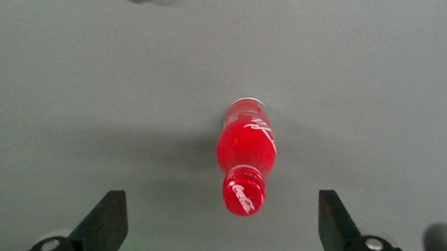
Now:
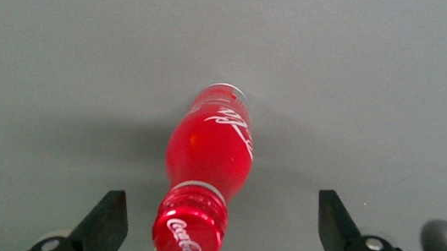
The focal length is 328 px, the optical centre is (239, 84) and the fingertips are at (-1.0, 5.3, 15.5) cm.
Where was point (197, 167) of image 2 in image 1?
[243, 158]
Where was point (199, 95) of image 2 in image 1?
[232, 108]
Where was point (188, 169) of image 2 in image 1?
[237, 159]
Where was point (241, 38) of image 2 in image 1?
[263, 62]
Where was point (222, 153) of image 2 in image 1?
[257, 149]
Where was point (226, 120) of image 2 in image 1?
[258, 126]
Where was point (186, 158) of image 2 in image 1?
[233, 153]
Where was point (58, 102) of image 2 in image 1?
[118, 114]
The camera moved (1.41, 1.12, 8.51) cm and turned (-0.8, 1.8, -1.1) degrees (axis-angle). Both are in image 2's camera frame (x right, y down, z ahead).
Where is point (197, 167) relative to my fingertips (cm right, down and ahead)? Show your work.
In image 1: (243, 158)
Lens distortion: small
With the camera's turn undone = (243, 158) rotated by (0.8, -1.8, 1.1) degrees = (231, 153)
Shift in x = 231 - 197 = 34 px
Pixels from centre = 231 - 239 = -8 px
Depth = (focal length * move right - pixels from centre * move ahead) / shift = (328 * 1.41 - (-8) * 8.51) / 34 = (462.48 - (-68.08)) / 34 = 530.56 / 34 = 15.6 cm
Right of the camera = (x - centre x) * depth / focal length = (197 - 239) * 15.6 / 328 = -2.0 cm
Down from the camera = (y - centre y) * depth / focal length = (167 - 84) * 15.6 / 328 = 3.9 cm
From the fingertips = (right, down, depth) - fingertips = (-2.0, 3.9, 15.6) - (-1.0, 5.3, 15.5) = (-1.0, -1.4, 0.1) cm
Is that point where the fingertips would close? maybe
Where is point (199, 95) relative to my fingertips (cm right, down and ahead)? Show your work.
In image 1: (232, 108)
Lens distortion: small
With the camera's turn undone = (232, 108) rotated by (0.8, -1.8, 1.1) degrees = (221, 103)
Shift in x = 221 - 199 = 22 px
Pixels from centre = 221 - 239 = -18 px
Depth = (focal length * move right - pixels from centre * move ahead) / shift = (328 * 1.41 - (-18) * 8.51) / 22 = (462.48 - (-153.18)) / 22 = 615.66 / 22 = 28.0 cm
Right of the camera = (x - centre x) * depth / focal length = (199 - 239) * 28.0 / 328 = -3.4 cm
Down from the camera = (y - centre y) * depth / focal length = (95 - 84) * 28.0 / 328 = 0.9 cm
From the fingertips = (right, down, depth) - fingertips = (-3.4, 0.9, 28.0) - (-1.0, 5.3, 15.5) = (-2.4, -4.4, 12.5) cm
Is that point where the fingertips would close? no
